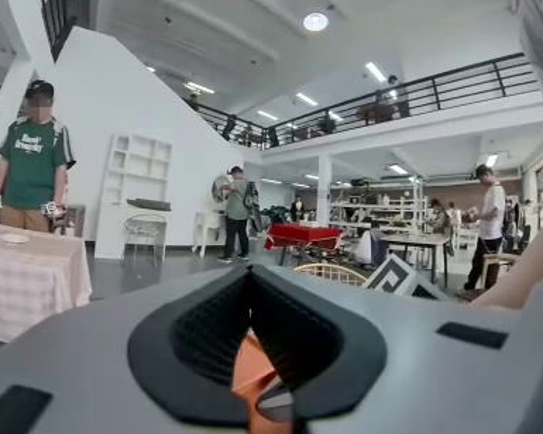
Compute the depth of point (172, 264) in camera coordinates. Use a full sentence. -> Measured from the camera, point (172, 264) is 2.817 metres away.
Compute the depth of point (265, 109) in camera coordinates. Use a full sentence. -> Measured from the camera, point (265, 109) is 5.853 metres away.
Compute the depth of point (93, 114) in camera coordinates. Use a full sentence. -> Measured from the camera, point (93, 114) is 2.156 metres away.
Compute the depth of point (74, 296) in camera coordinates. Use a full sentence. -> Measured from the camera, point (74, 296) is 0.771 metres away.
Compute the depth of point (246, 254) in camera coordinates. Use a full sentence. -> Measured from the camera, point (246, 254) is 3.714 metres away.
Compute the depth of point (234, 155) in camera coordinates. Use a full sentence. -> Measured from the camera, point (234, 155) is 4.132 metres away.
